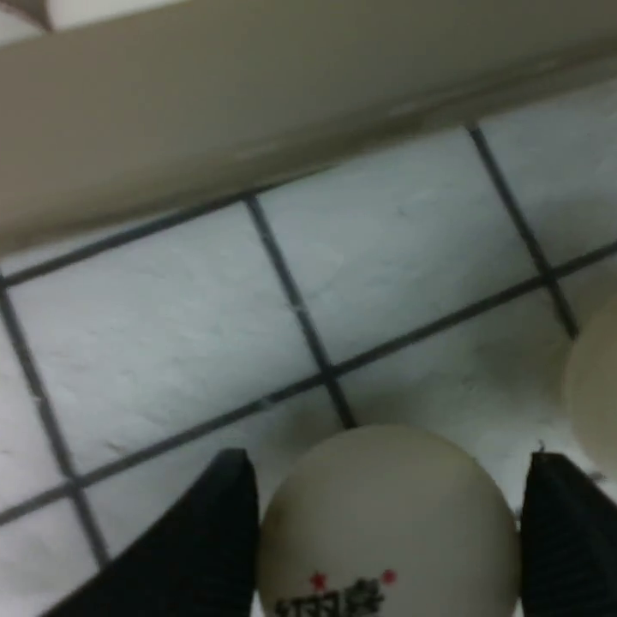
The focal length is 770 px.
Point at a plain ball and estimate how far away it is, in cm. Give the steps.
Location: (388, 528)
Edges: (263, 521), (514, 521)
Size in the image = 514 - 263 = 251 px
Physical size ~ 3.5 cm
Distance = focal length * physical size / size in the image = 770 * 3.5 / 251 = 10.7 cm
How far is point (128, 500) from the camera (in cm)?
13.5
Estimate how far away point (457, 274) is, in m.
0.153
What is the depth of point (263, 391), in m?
0.142
